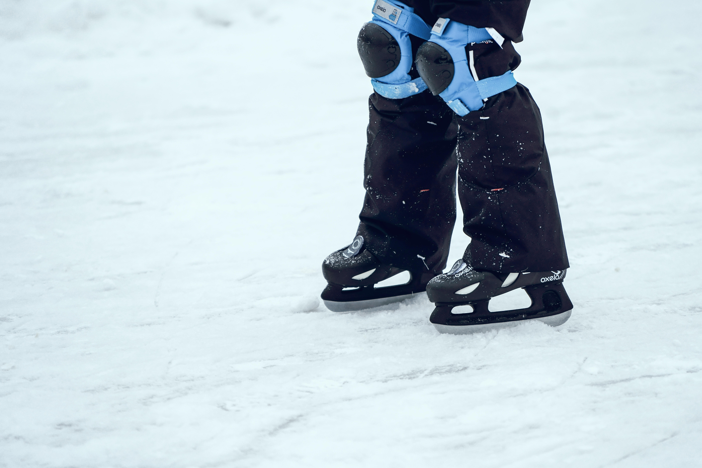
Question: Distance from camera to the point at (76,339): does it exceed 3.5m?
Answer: nope

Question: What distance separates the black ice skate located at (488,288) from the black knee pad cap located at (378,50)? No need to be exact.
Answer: roughly 0.4m

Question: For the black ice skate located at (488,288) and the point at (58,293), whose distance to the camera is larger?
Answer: the point at (58,293)

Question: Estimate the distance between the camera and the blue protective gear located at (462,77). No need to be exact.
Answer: roughly 1.4m

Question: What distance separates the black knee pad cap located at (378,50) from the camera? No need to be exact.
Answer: roughly 1.5m

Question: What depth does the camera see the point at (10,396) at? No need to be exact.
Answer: roughly 1.4m

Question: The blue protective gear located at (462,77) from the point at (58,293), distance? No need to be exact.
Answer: roughly 0.9m

